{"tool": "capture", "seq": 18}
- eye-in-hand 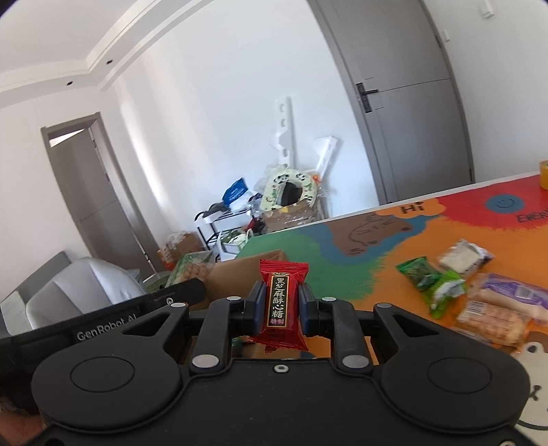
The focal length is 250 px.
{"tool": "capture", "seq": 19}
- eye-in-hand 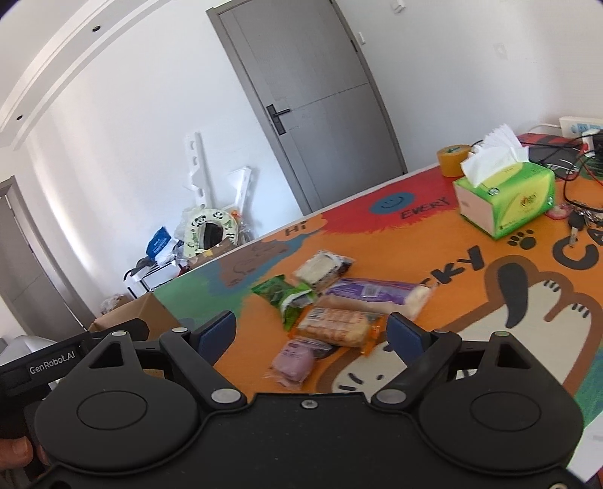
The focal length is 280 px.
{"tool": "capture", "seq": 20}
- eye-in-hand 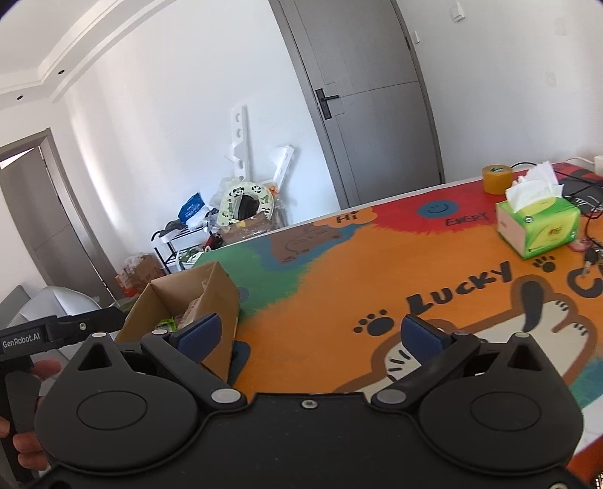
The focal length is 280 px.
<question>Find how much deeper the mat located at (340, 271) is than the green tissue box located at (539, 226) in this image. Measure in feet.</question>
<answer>0.6 ft farther.</answer>
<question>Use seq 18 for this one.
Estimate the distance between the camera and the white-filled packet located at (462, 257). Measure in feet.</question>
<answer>Depth: 0.9 ft.</answer>
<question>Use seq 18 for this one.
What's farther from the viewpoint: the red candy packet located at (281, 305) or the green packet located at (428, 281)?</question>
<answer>The more distant is the green packet.</answer>
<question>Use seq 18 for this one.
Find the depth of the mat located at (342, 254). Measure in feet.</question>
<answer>I'd estimate 1.5 ft.</answer>
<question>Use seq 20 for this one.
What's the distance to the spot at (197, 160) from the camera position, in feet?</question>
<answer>6.5 ft, roughly.</answer>
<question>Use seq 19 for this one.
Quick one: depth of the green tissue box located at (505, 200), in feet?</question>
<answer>Roughly 0.9 ft.</answer>
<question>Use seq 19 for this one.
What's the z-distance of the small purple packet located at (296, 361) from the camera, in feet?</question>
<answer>Approximately 0.8 ft.</answer>
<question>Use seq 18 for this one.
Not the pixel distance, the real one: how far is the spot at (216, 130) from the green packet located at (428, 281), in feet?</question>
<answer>Roughly 6.8 ft in a straight line.</answer>
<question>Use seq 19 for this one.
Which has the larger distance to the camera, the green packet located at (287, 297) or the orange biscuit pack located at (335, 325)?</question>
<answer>The green packet, I'd say.</answer>
